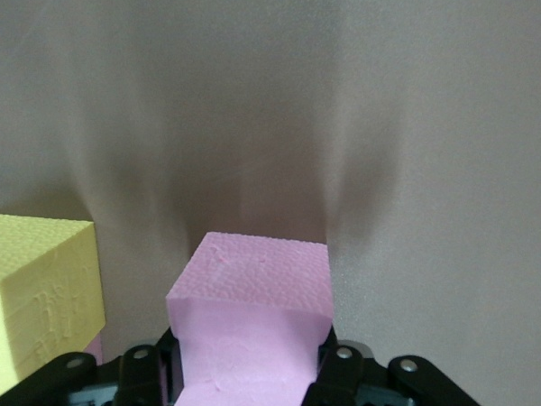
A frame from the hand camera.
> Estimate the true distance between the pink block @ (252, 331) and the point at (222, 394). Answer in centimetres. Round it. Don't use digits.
Three centimetres
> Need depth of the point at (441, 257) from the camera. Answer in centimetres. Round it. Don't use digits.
Seventeen centimetres
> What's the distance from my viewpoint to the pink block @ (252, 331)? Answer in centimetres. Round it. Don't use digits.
Twelve centimetres
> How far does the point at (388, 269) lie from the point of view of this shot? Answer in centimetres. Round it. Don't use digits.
Seventeen centimetres
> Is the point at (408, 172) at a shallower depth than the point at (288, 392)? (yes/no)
No
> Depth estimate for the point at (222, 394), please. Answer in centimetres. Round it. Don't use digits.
Thirteen centimetres
